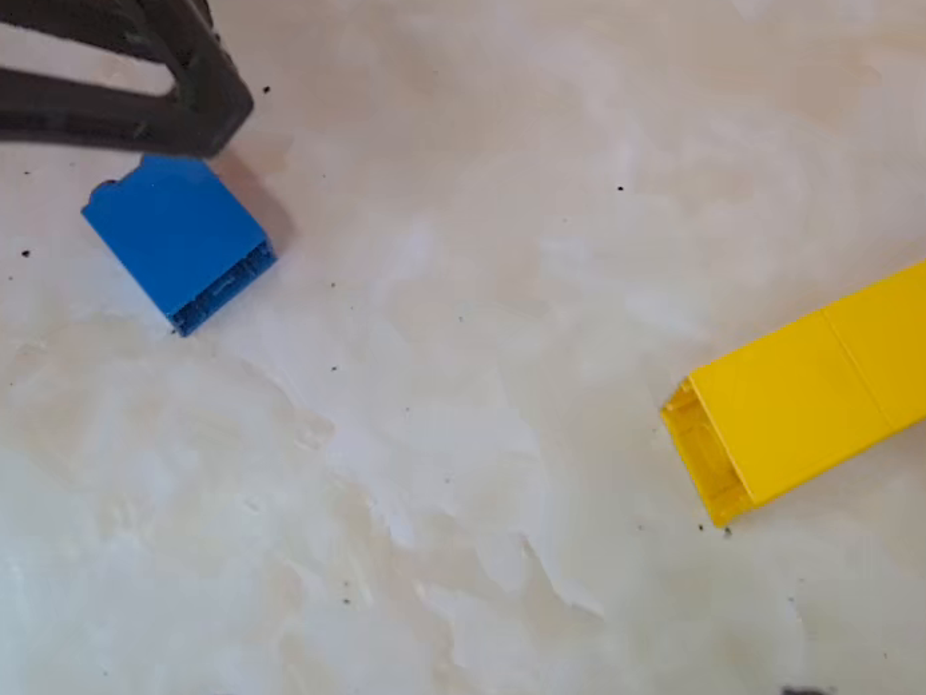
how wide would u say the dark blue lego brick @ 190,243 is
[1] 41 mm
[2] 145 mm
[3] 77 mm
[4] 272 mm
1
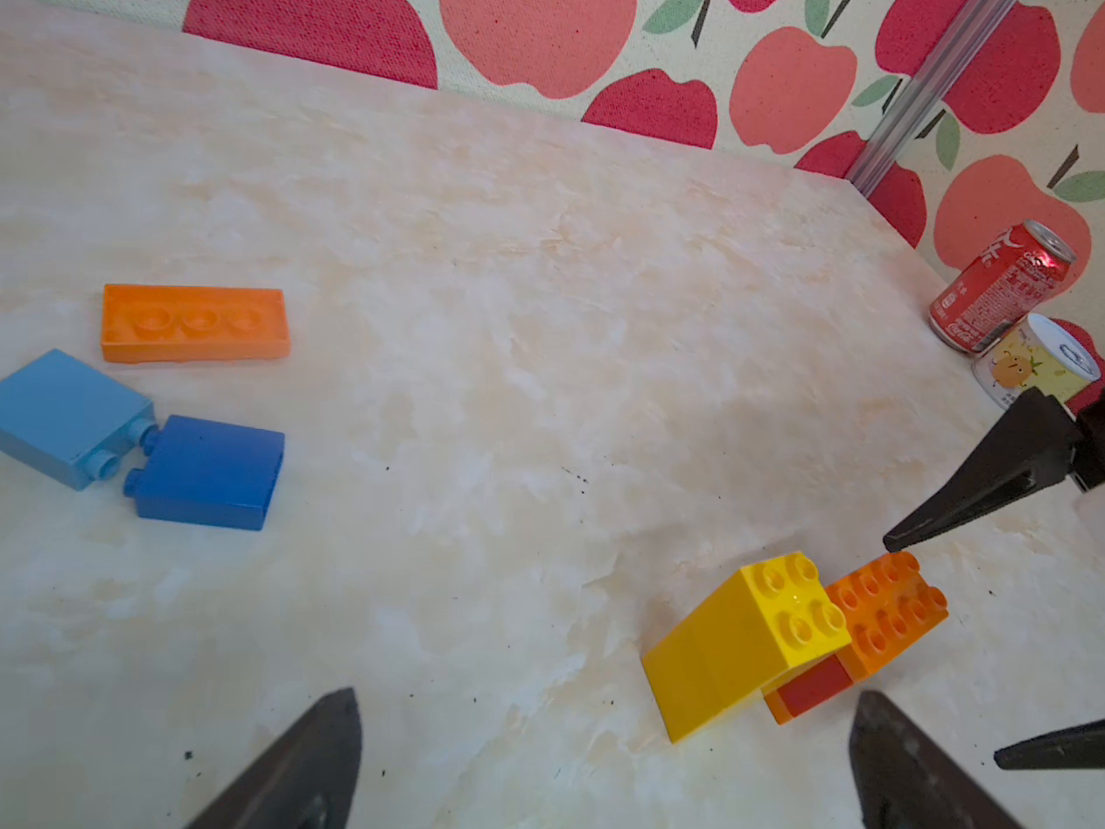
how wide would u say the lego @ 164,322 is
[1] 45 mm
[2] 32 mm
2
